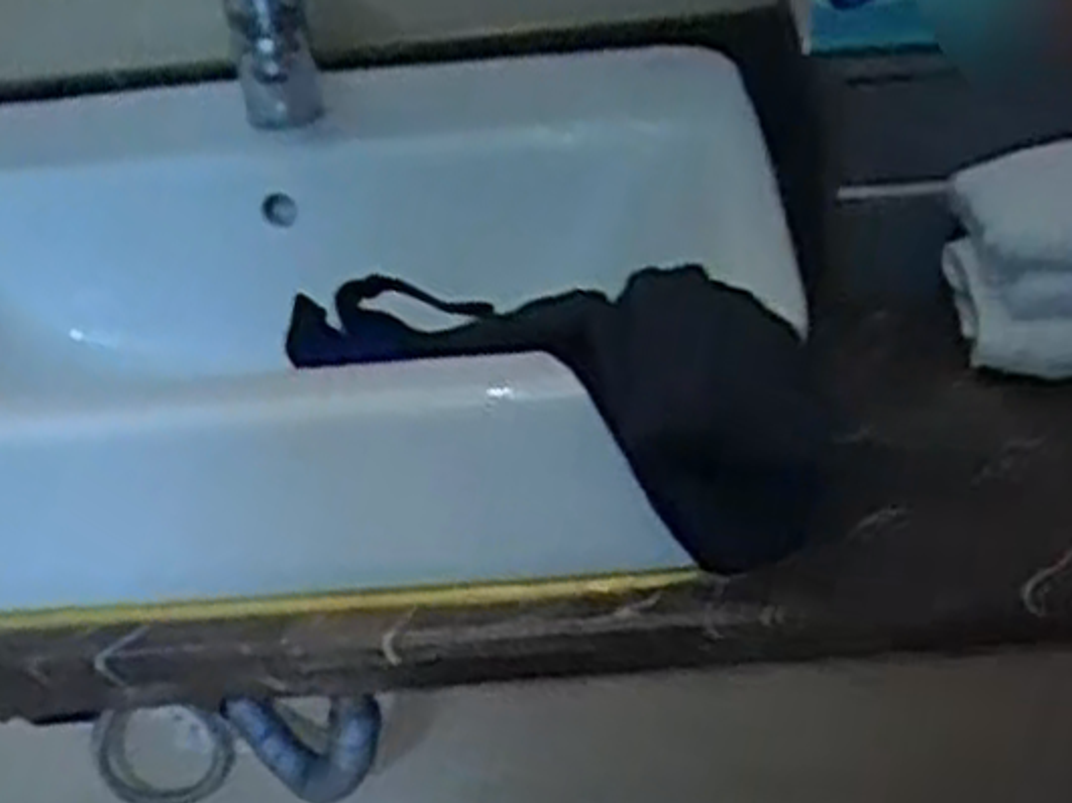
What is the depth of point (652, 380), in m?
0.558
